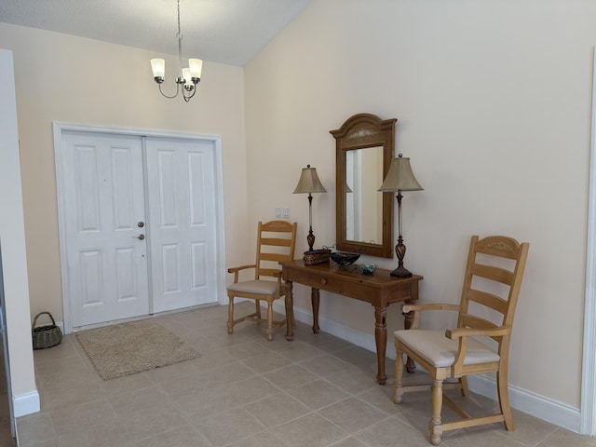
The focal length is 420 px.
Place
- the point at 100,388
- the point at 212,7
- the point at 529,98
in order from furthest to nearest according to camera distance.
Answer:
1. the point at 212,7
2. the point at 100,388
3. the point at 529,98

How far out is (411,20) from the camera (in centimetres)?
314

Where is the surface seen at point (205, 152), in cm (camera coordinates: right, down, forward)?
(-109, -84, 499)

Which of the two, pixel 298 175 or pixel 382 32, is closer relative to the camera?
pixel 382 32

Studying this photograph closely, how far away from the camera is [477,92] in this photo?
2.75 m

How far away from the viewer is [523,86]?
8.20 ft

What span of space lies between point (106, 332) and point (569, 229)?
3.95 meters

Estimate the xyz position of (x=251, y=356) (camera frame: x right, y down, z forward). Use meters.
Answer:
(-0.39, 1.11, 3.54)

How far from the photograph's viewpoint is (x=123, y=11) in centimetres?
381

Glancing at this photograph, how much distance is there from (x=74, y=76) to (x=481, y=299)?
4049 mm

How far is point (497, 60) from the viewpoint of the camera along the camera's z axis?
2623 millimetres

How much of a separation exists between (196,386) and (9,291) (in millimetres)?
1342

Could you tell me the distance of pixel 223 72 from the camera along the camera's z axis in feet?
16.4

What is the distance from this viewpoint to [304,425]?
2.50m

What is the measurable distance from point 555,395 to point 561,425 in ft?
0.52

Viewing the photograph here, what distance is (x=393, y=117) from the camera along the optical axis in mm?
3316

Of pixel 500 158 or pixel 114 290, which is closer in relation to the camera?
pixel 500 158

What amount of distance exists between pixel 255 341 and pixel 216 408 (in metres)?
1.19

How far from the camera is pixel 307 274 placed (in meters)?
3.59

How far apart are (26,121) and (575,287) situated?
14.6ft

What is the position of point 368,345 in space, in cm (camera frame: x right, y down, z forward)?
(60, 105, 363)

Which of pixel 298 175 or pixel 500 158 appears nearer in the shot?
pixel 500 158

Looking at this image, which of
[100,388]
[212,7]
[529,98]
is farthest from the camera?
[212,7]
